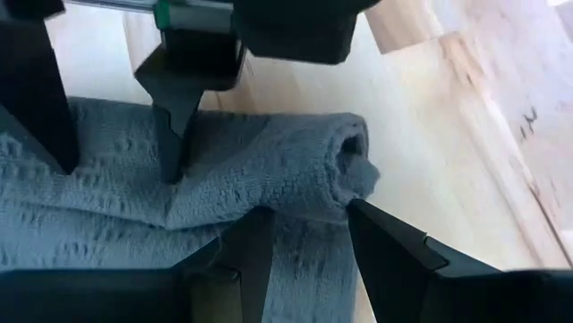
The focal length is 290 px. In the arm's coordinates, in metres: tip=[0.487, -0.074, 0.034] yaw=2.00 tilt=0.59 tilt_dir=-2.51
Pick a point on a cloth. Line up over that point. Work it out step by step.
Cloth: pixel (193, 183)
Spot straight below the gripper: (316, 215)
Error right in the picture ≈ -0.056 m
Error up in the picture ≈ 0.015 m
Picture right, in the arm's axes = (cos(yaw), sin(yaw)) = (cos(2.00), sin(2.00)) = (-0.416, 0.909)
Picture up, in the arm's axes = (-sin(yaw), cos(yaw)) = (-0.909, -0.416)
Move = error right · picture right + error up · picture up = -0.056 · (-0.416, 0.909) + 0.015 · (-0.909, -0.416) = (0.010, -0.057) m
Goal = tip + move = (0.487, -0.074) + (0.010, -0.057) = (0.497, -0.131) m
Distance to move = √(0.010² + (-0.057)²) = 0.058 m
Already lined up (within 0.02 m)? 0.058 ≥ 0.02, so no
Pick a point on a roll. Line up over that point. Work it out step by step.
Roll: pixel (291, 166)
Spot straight below the gripper: (316, 215)
Error right in the picture ≈ -0.008 m
Error up in the picture ≈ 0.018 m
Picture right, in the arm's axes = (cos(yaw), sin(yaw)) = (cos(2.00), sin(2.00)) = (-0.416, 0.909)
Picture up, in the arm's axes = (-sin(yaw), cos(yaw)) = (-0.909, -0.416)
Move = error right · picture right + error up · picture up = -0.008 · (-0.416, 0.909) + 0.018 · (-0.909, -0.416) = (-0.013, -0.015) m
Goal = tip + move = (0.487, -0.074) + (-0.013, -0.015) = (0.474, -0.089) m
Distance to move = √((-0.013)² + (-0.015)²) = 0.01985 m
Already lined up (within 0.02 m)? 0.01985 < 0.02, so yes
